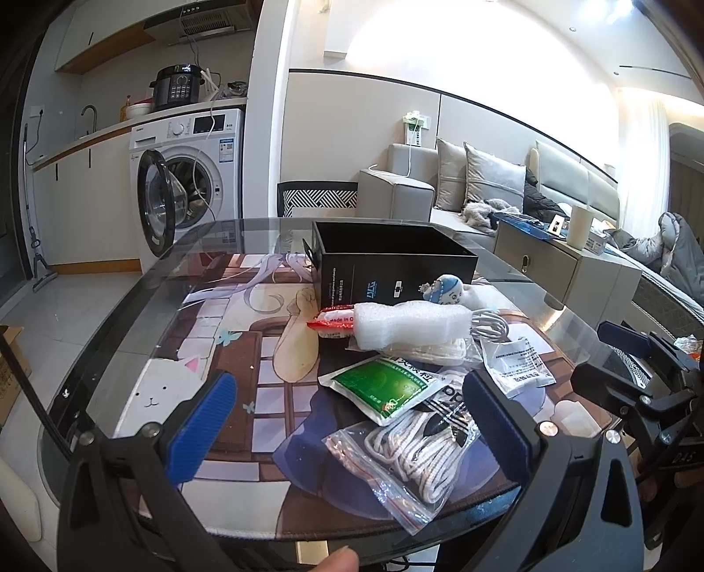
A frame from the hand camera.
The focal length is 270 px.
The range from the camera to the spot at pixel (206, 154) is 98.1 cm.
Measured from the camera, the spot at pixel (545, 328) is 29.7 cm away.
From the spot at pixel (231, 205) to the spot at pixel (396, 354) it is 118.6 cm.
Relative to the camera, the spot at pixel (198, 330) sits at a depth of 24.4 cm.
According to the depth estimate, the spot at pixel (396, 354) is 20.1 cm from the camera.
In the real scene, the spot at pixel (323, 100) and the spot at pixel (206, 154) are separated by 88.1 cm, point to point.
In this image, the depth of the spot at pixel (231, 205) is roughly 112.5 cm.
